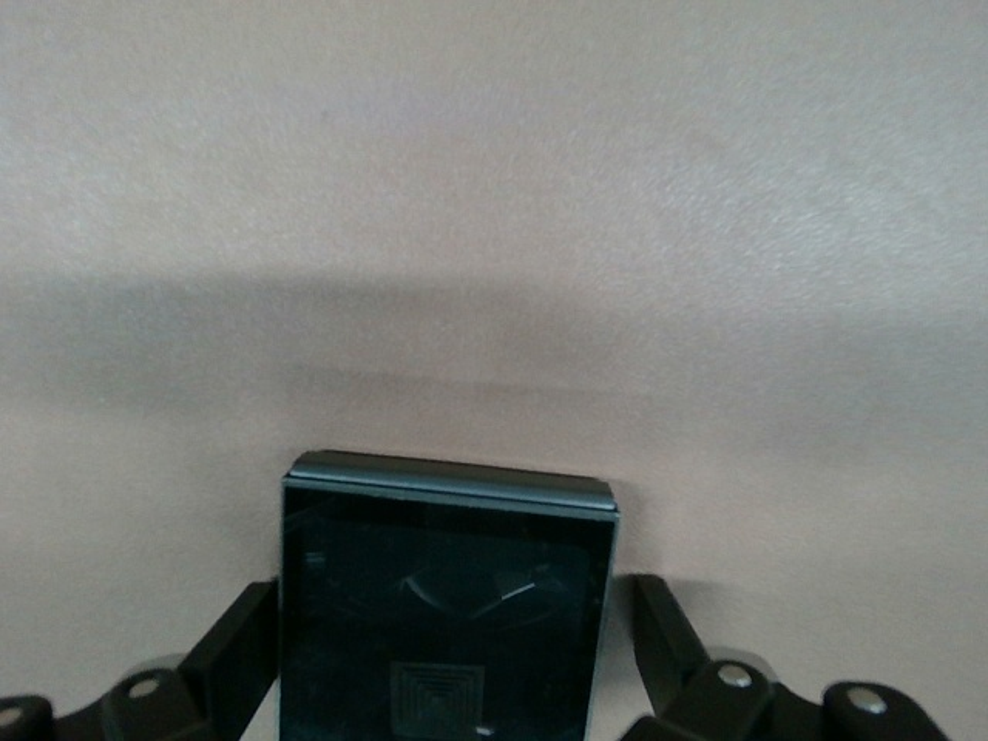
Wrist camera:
Query: distance camera the black phone at pixel [443, 609]
Result: 130 millimeters
